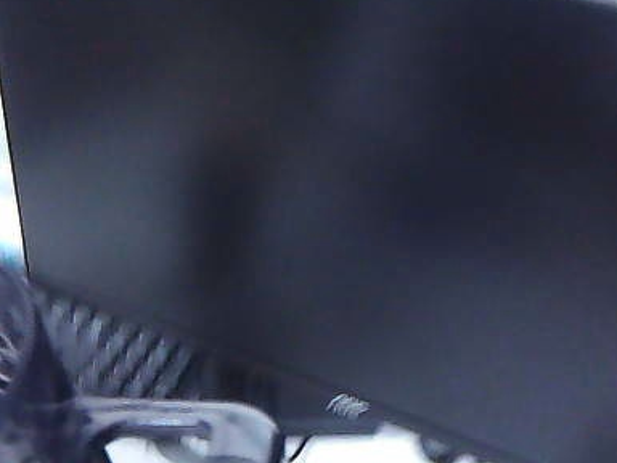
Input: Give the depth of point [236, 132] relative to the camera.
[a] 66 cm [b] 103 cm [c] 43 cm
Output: c
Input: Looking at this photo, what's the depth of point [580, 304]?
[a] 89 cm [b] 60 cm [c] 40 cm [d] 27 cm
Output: c
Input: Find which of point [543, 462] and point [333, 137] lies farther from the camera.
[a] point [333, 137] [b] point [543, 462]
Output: b
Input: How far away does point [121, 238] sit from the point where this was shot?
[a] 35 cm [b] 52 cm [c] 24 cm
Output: b
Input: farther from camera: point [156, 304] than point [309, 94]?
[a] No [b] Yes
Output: b
